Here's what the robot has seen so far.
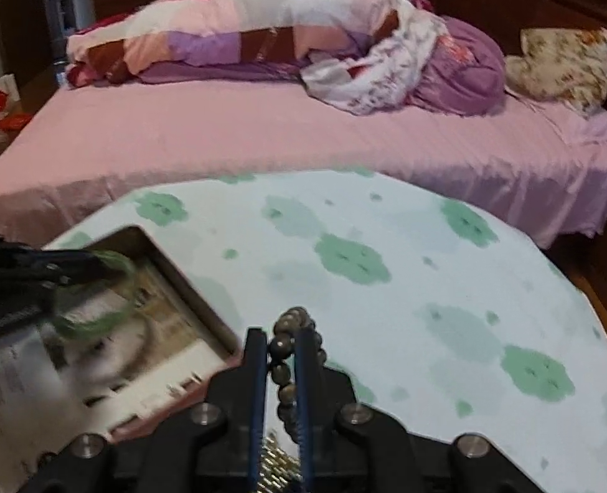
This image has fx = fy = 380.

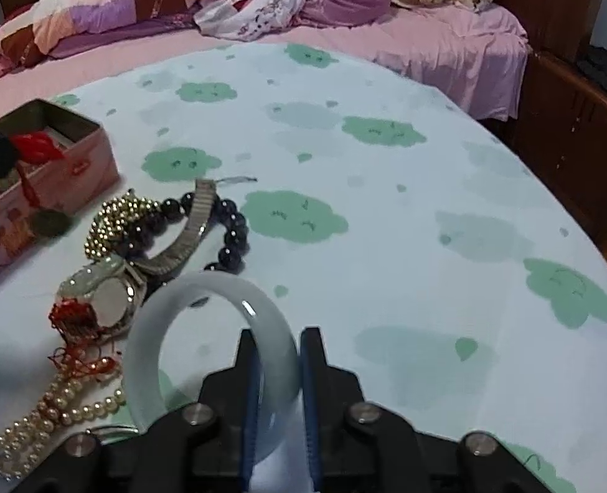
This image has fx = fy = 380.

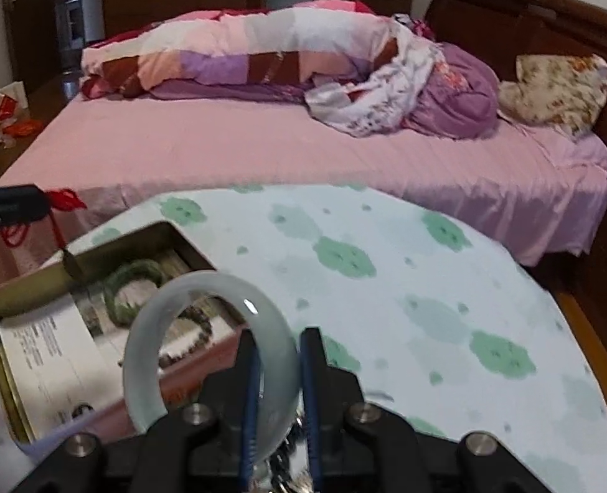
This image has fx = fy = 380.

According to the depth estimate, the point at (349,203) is 45.9 cm from the camera.
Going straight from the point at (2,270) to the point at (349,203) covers 87.4 cm.
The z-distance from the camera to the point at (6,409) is 17.9 cm.
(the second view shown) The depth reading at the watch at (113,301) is 19.0 cm.
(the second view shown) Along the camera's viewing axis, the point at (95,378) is 16.1 cm out.
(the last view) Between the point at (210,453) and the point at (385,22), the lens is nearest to the point at (210,453).
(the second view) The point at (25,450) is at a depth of 12.8 cm.
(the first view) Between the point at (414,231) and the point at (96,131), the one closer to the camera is the point at (414,231).
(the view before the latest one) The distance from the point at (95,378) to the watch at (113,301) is 4.6 cm.
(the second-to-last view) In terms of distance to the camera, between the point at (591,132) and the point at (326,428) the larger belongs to the point at (591,132).
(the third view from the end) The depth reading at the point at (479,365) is 25.3 cm.
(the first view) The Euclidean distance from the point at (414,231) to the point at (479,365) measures 14.2 cm.
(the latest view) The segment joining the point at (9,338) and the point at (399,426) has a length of 32.9 cm.
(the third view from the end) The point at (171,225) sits 34.2 cm from the camera.
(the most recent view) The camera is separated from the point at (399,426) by 7.1 cm.
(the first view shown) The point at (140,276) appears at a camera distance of 29.3 cm.
